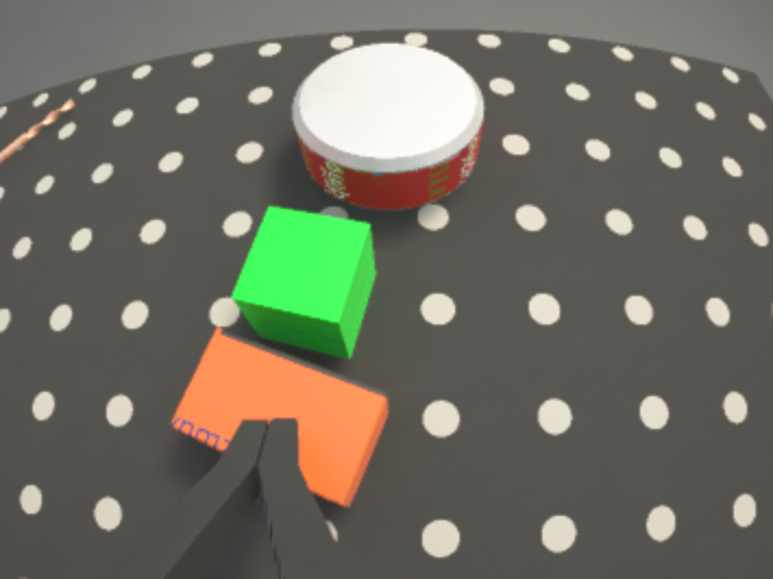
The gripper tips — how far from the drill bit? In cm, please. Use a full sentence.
The straight-line distance between the gripper tips and the drill bit is 28.1 cm.
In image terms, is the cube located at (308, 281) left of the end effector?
No.
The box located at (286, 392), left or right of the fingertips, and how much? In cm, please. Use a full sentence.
Lining my fingers up with the box located at (286, 392) takes a sideways move of 0.3 cm to the right.
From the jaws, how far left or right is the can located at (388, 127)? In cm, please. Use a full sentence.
Measured left/right from the fingertips, the can located at (388, 127) sits 4.1 cm to the right.
